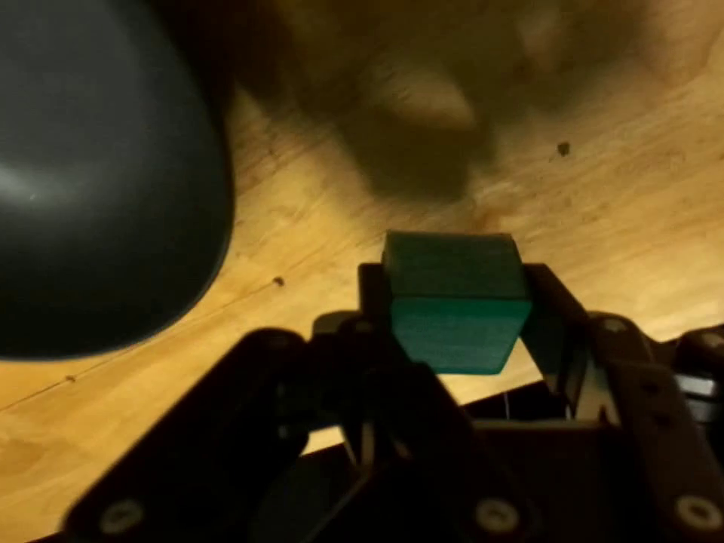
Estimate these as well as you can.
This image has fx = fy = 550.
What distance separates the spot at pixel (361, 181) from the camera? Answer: Approx. 21.9 cm.
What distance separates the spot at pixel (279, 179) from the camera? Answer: Approx. 21.8 cm.
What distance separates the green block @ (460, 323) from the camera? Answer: Approx. 15.3 cm.
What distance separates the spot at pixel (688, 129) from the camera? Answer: Approx. 20.3 cm.
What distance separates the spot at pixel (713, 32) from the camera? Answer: Approx. 17.9 cm.
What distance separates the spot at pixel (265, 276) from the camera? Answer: Approx. 25.6 cm.
